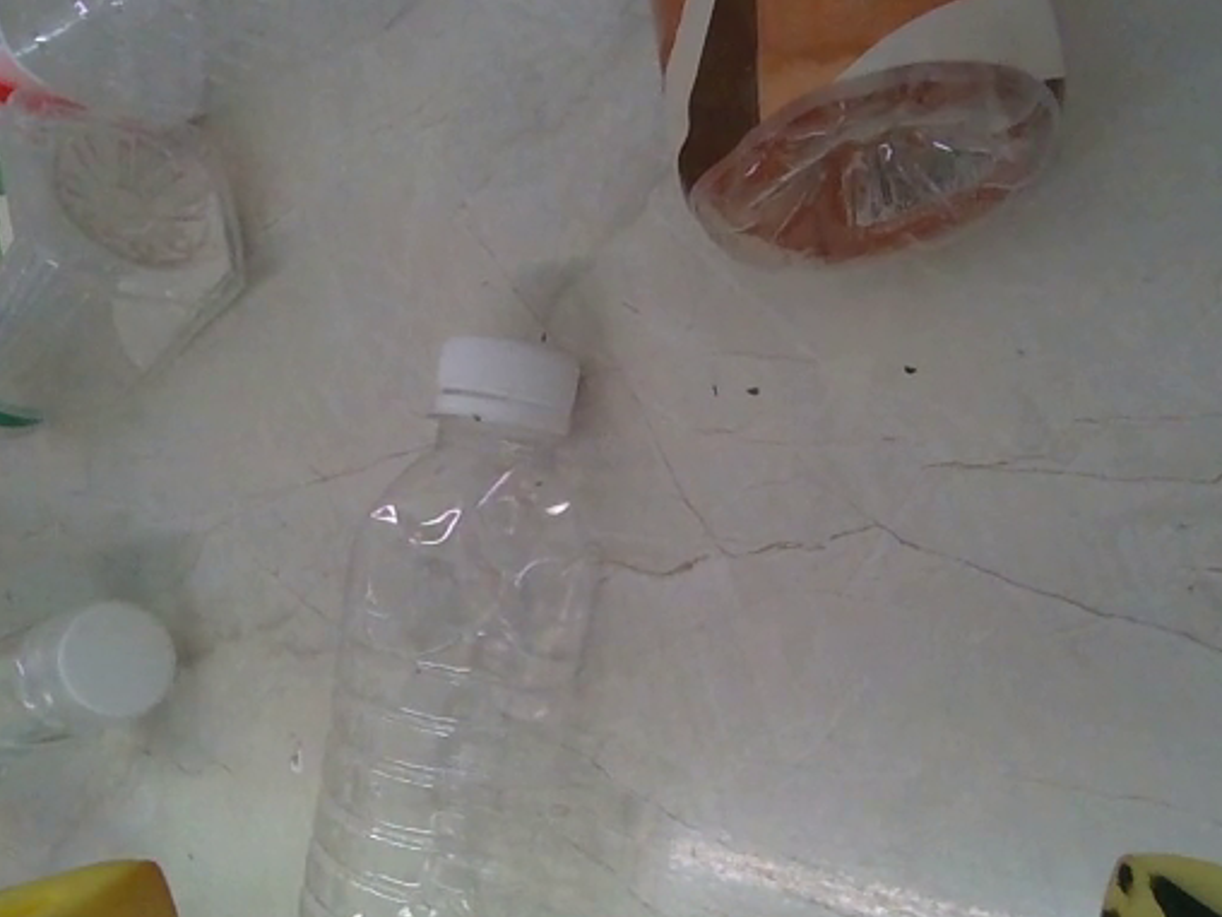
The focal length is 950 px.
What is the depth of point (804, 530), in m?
0.200
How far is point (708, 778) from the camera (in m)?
0.218
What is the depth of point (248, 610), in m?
0.310
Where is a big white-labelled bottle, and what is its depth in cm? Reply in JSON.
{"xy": [133, 44], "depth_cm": 25.3}
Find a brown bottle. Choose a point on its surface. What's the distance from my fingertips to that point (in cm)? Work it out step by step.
Where the fingertips would meet: pixel (636, 908), depth ≈ 9.3 cm
Brown bottle: pixel (859, 109), depth ≈ 13.0 cm
Forward = object depth − fingertip depth = 13.0 − 9.3 = 3.7 cm
Right of the fingertips ≈ 3.2 cm
Down from the fingertips ≈ -9.6 cm
Straight-line distance = √(forward² + right² + down²) = √(3.7² + 3.2² + (-9.6)²) = 10.8 cm
